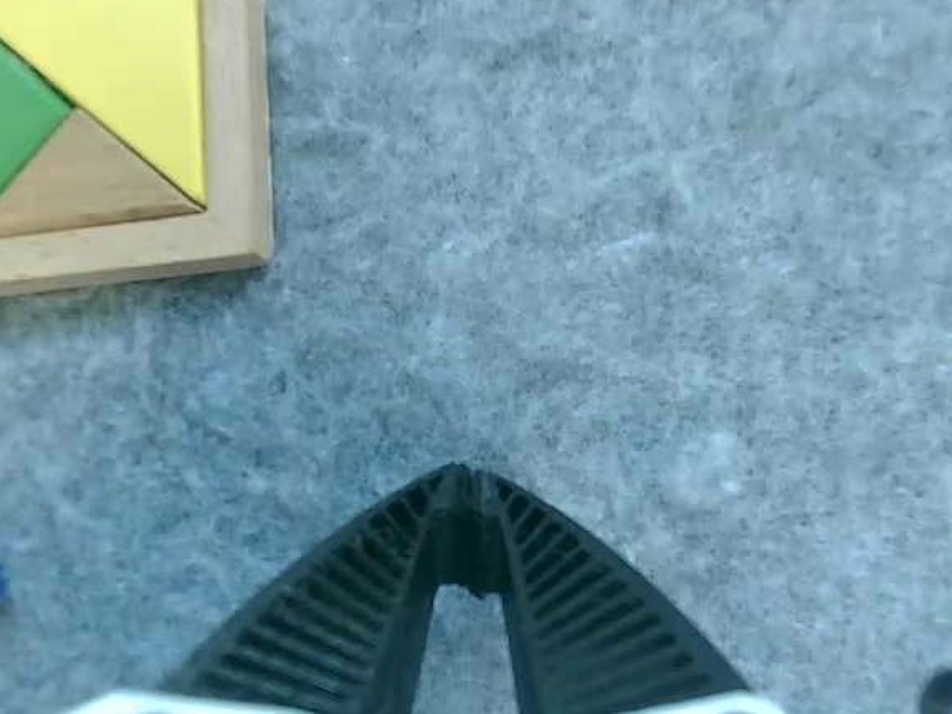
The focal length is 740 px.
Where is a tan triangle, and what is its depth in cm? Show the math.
Position in the image: (70, 189)
Opposite edges: (71, 112), (86, 227)
Size in the image = sqrt((86 - 71)^2 + (227 - 112)^2) = 116 px
Actual size ≈ 2.4 cm
Depth = focal length * actual size / size in the image = 740 * 2.4 / 116 = 15.3 cm
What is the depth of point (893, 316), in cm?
13.5
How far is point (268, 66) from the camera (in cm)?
15.5
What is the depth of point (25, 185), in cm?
14.6
